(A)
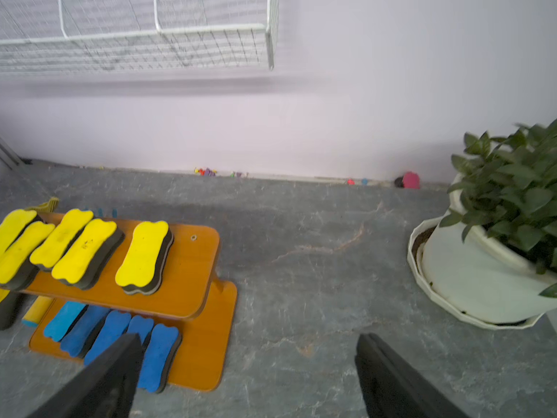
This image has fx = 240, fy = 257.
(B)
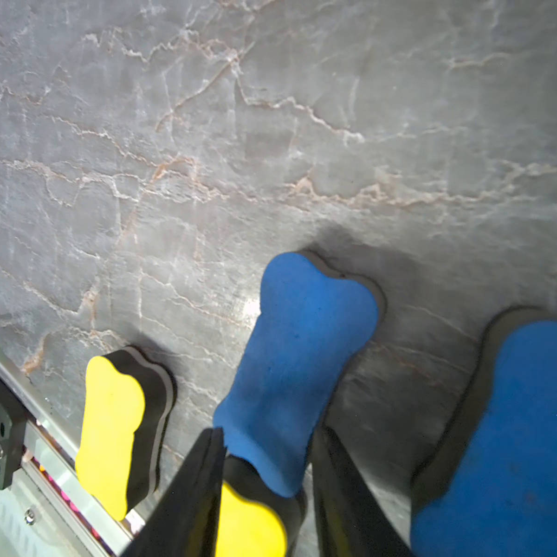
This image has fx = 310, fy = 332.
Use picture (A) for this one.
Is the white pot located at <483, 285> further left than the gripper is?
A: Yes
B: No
B
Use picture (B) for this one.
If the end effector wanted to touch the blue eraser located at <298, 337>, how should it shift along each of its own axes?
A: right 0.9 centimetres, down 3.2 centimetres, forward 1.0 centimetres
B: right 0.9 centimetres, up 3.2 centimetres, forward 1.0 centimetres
B
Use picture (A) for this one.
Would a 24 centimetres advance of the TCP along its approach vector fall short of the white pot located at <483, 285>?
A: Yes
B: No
B
